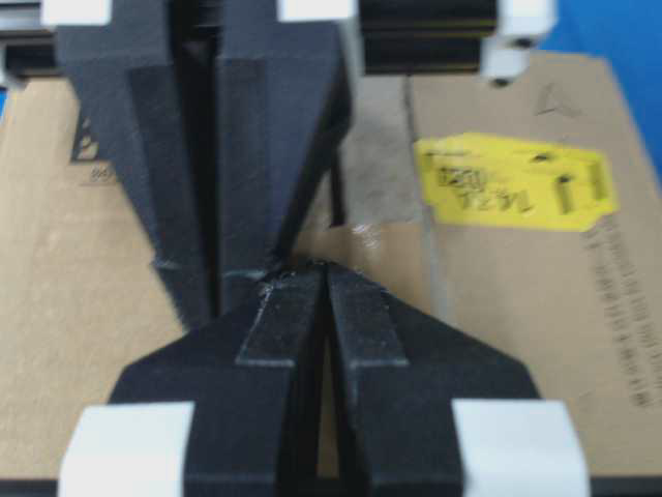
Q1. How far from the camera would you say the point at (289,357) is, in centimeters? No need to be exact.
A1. ~10 cm.

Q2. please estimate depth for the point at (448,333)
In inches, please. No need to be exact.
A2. ~4 in.

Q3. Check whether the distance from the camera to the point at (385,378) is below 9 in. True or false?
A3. True.

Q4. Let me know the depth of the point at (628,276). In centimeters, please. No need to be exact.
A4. ~19 cm.

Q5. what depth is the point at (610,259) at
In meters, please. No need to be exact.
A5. ~0.19 m.

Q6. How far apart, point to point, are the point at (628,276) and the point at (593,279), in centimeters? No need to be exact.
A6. ~1 cm.

